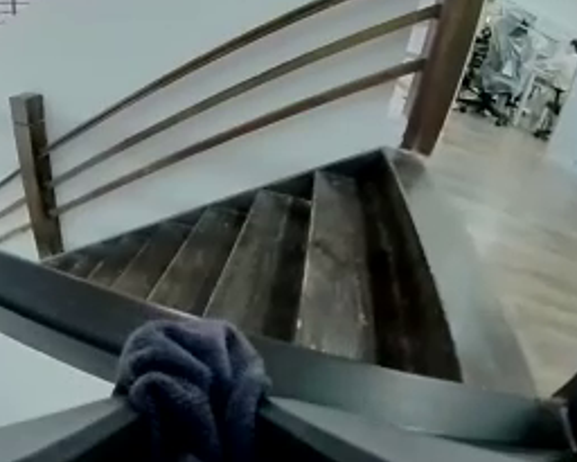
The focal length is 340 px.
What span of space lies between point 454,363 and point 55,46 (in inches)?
79.38

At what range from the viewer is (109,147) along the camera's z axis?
159.5 cm

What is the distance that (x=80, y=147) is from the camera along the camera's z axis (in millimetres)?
1617

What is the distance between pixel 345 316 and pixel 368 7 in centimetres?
114.0

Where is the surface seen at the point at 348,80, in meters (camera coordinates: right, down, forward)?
(0.257, -0.607, 1.341)

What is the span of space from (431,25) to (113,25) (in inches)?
53.39

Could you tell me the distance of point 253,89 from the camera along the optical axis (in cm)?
138.8

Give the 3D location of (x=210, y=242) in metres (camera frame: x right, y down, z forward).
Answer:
(-0.311, 0.046, 1.348)

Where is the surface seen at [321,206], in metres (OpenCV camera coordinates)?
(0.111, -0.083, 1.163)

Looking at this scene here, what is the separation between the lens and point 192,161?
1.57 metres

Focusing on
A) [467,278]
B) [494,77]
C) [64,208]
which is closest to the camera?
[467,278]

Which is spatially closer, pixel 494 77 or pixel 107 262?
pixel 107 262

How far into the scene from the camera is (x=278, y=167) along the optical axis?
1.54 metres

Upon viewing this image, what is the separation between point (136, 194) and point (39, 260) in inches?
45.57

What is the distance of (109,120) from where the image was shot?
4.980 ft

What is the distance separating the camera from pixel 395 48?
1271 millimetres

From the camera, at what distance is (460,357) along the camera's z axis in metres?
0.51

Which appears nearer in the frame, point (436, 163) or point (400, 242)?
point (400, 242)

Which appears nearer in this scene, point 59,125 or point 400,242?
point 400,242

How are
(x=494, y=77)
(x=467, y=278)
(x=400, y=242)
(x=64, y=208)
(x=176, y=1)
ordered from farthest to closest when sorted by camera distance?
1. (x=494, y=77)
2. (x=64, y=208)
3. (x=176, y=1)
4. (x=400, y=242)
5. (x=467, y=278)

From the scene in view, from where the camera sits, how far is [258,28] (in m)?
1.24

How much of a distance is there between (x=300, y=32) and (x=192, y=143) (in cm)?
69.0

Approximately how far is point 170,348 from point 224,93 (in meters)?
1.47
